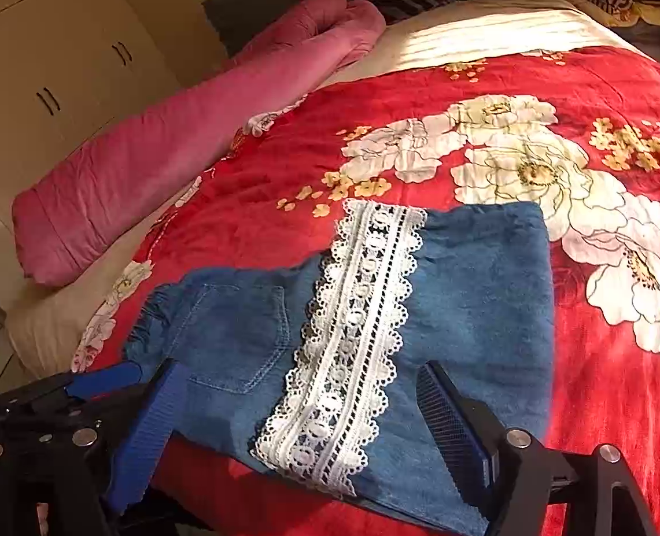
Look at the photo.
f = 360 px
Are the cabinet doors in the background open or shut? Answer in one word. Shut
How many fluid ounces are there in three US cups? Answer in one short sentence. Three US cups equal 24 US fluid ounces.
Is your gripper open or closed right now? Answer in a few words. It is open
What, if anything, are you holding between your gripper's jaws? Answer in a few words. Nothing
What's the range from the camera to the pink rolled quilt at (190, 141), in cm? 70.6 cm.
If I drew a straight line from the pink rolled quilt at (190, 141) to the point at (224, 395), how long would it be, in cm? About 63.7 cm, straight-line.
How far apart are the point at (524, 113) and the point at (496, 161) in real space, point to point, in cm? 11.5 cm or so.
